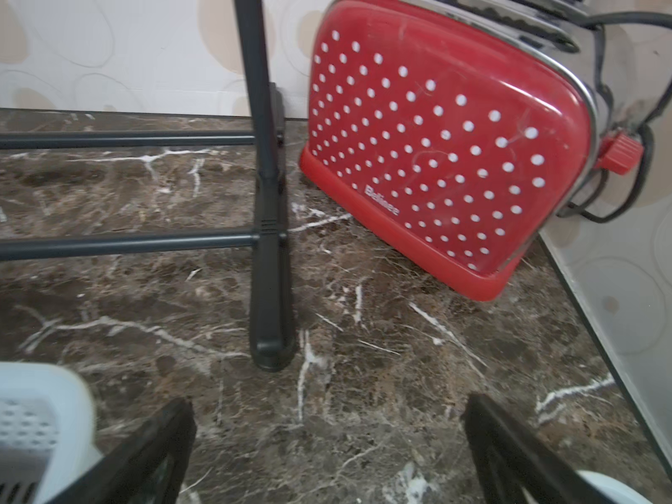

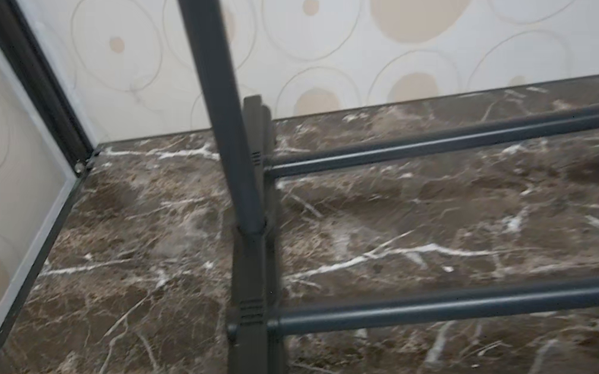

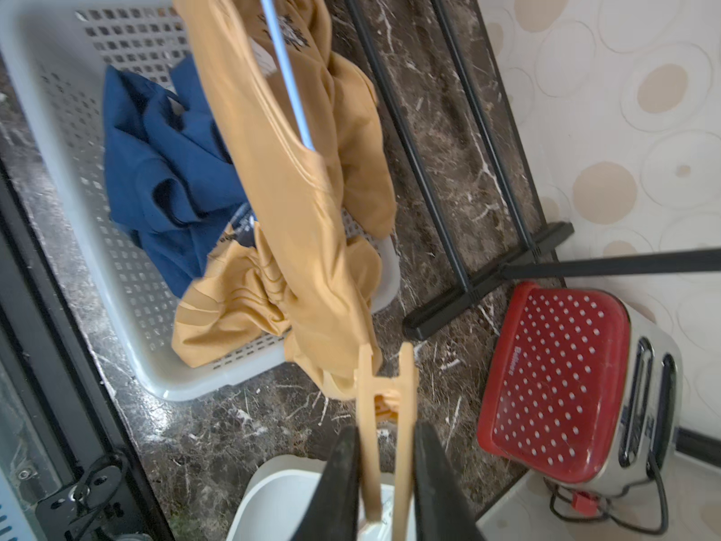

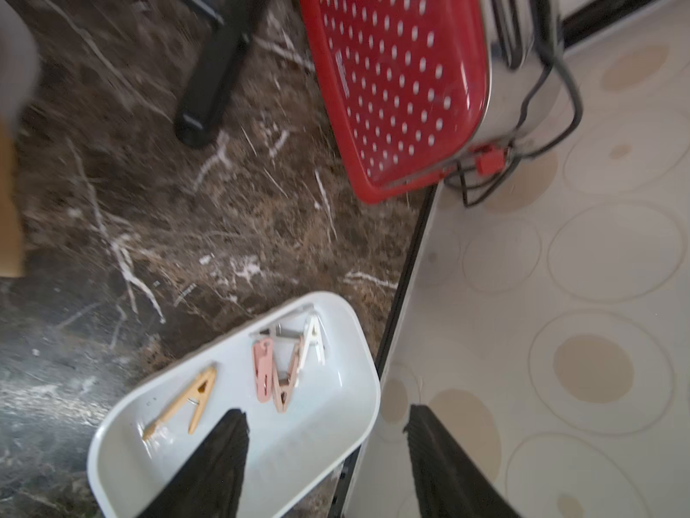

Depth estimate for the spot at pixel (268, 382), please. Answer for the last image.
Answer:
30.1 cm
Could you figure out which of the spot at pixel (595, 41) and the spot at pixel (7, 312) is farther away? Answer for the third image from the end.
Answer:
the spot at pixel (595, 41)
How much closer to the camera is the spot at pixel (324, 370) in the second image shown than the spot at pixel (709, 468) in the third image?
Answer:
19.4 cm
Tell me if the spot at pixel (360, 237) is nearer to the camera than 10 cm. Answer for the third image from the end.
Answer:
no
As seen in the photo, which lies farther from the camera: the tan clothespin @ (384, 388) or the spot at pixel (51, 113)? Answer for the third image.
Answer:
the spot at pixel (51, 113)
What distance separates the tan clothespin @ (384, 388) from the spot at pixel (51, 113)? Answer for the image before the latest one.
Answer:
34.7 cm
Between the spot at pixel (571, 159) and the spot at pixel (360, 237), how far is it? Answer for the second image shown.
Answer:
19.3 cm
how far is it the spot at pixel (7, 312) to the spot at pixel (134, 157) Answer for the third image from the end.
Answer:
21.1 cm
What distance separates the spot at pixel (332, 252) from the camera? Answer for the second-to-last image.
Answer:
15.3 cm
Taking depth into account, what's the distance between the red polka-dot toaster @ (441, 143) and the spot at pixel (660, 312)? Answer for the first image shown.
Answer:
28.9 cm
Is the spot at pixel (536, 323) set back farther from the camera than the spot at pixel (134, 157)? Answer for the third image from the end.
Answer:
no
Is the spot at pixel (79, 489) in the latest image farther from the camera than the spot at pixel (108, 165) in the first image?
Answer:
no
